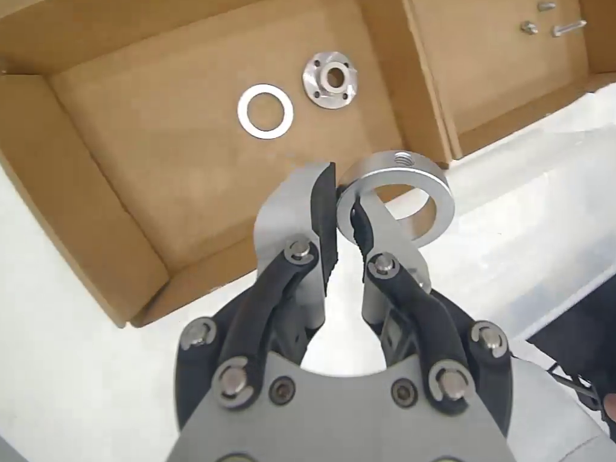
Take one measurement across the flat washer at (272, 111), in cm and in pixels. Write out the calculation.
Real size: about 5.2 cm
Edge pixels: (236, 111), (293, 111)
Apparent size = 293 - 236 = 57 px
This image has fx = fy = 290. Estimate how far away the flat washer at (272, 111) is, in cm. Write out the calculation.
Distance = focal length * real size / apparent size = 290 * 5.2 / 57 = 26.5 cm
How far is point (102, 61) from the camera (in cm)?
23.4
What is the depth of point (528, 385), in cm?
43.7
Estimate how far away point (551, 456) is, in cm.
34.6
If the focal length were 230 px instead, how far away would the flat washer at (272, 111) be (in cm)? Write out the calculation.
Distance = focal length * real size / apparent size = 230 * 5.2 / 57 = 21.0 cm
